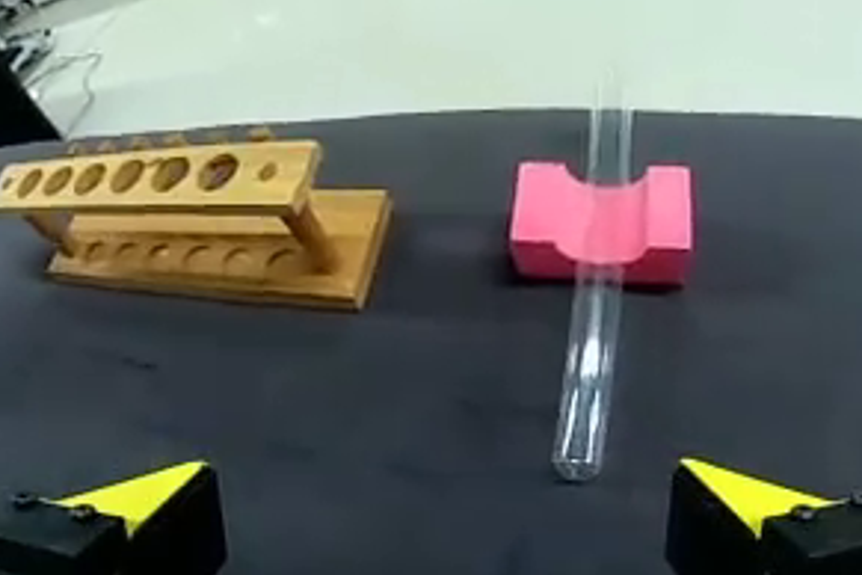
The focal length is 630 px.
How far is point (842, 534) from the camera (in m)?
0.07
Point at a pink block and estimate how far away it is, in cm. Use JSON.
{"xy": [570, 226], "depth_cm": 27.8}
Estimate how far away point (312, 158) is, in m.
0.26
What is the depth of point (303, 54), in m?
1.88
